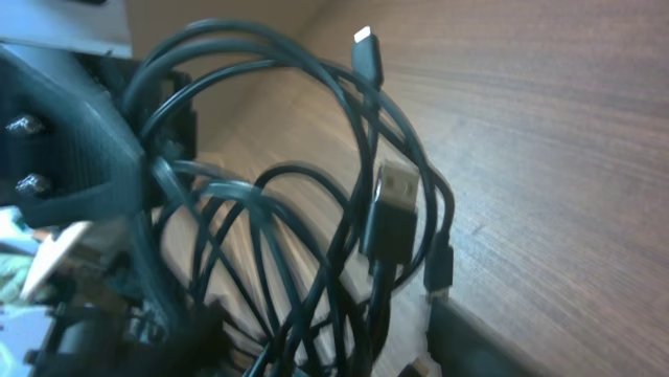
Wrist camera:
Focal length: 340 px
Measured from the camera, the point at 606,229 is two hundred thirty-five millimetres away.
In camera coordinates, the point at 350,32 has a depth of six hundred sixty-four millimetres.
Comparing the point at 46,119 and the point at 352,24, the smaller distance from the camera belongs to the point at 46,119.
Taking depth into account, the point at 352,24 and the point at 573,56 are four hundred fifty-two millimetres apart.
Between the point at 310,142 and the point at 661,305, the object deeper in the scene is the point at 310,142.
